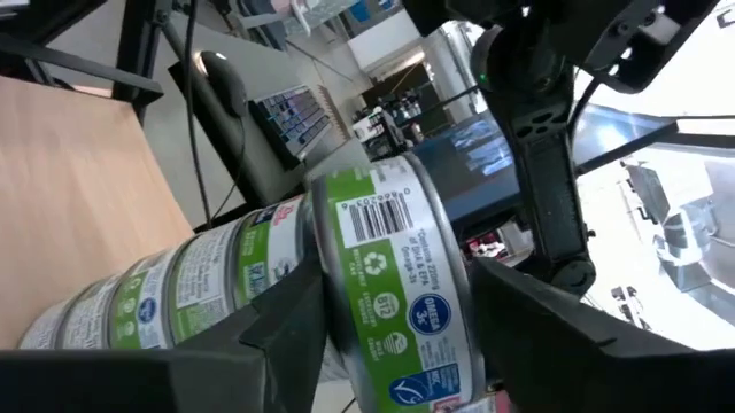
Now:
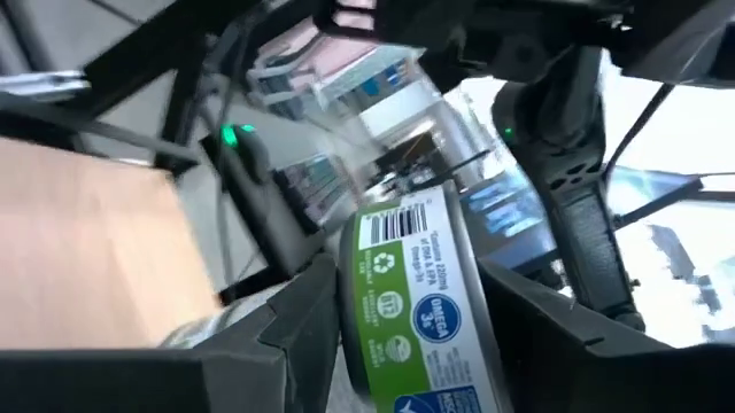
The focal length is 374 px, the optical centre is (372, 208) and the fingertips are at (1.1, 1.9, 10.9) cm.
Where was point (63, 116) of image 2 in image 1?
[7, 42]
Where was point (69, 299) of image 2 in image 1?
[29, 235]
